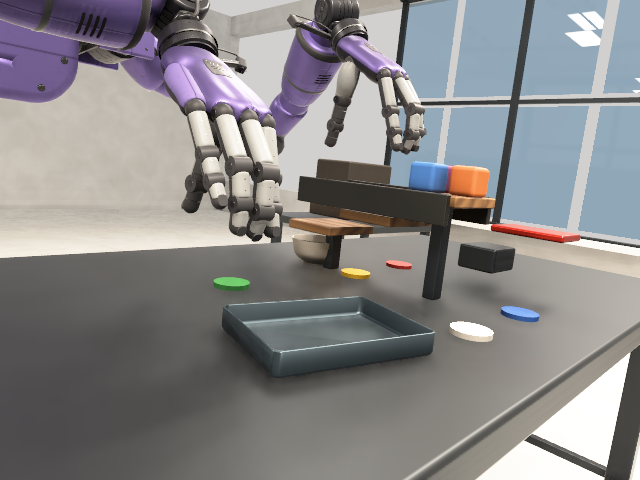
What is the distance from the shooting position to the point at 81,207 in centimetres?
706.1

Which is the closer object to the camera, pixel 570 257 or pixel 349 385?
pixel 349 385

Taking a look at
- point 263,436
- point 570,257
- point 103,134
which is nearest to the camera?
point 263,436

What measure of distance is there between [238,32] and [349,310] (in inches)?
327.91

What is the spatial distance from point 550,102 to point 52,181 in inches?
247.40

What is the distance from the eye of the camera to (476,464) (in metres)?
0.423

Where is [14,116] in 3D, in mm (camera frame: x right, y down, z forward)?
(-3945, -1595, 6275)

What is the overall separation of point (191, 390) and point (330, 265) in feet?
1.980

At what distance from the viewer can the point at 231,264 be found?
0.982 meters

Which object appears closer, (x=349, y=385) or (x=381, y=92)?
(x=349, y=385)

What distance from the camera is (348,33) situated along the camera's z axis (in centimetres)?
110.3

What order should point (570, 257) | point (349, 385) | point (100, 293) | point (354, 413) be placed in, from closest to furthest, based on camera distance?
1. point (354, 413)
2. point (349, 385)
3. point (100, 293)
4. point (570, 257)

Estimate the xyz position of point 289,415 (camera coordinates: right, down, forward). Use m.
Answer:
(-0.026, 0.152, 0.420)

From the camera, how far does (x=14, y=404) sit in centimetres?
39.3

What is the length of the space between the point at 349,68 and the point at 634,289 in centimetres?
84.7

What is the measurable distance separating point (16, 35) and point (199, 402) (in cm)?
93.3

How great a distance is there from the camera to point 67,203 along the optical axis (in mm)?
6916

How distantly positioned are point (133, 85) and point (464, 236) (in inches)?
208.59

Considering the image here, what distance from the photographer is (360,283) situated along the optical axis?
3.057 ft

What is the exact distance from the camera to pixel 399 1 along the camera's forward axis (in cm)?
586.1

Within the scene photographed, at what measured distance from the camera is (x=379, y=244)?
4.769ft

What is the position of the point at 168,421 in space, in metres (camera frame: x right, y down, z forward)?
(-0.122, 0.146, 0.391)
